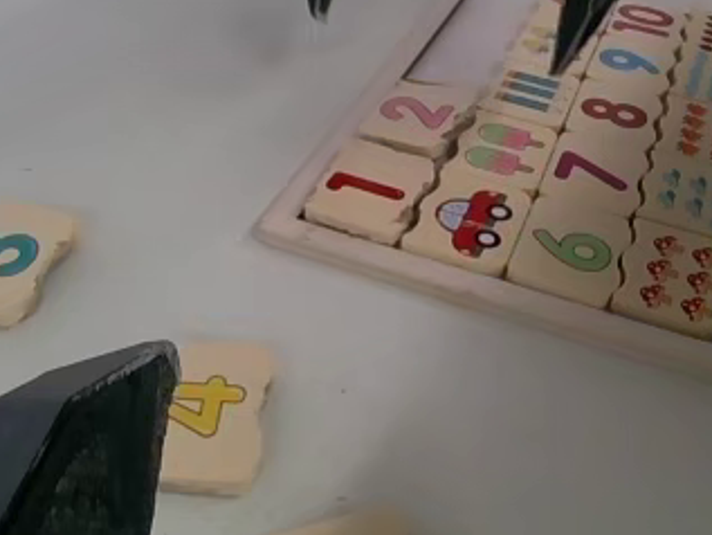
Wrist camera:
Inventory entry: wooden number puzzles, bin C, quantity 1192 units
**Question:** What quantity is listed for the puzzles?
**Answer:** The listed quantity is 1192 units.

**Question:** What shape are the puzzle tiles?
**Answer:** They are roughly square, and some have wavy edges.

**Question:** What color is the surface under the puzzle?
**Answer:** White

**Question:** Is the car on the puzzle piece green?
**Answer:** Red

**Question:** I want to know how far the puzzle board at (490, 300) is from the camera. Measure in inches. Format: JSON
**Answer:** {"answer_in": 8.6}

**Question:** What depth would a depth sensor at the camera report for pixel (14, 16)? Measure in inches. Format: JSON
**Answer:** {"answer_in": 12.4}

